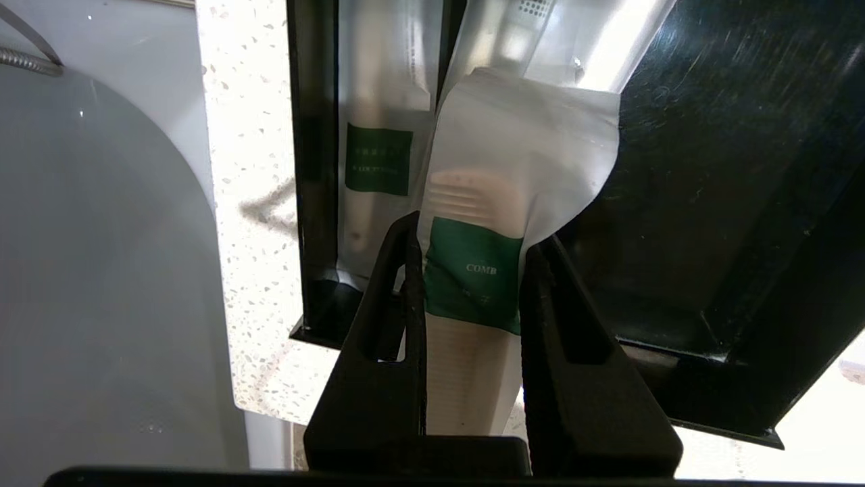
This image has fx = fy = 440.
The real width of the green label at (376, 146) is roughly 25mm.
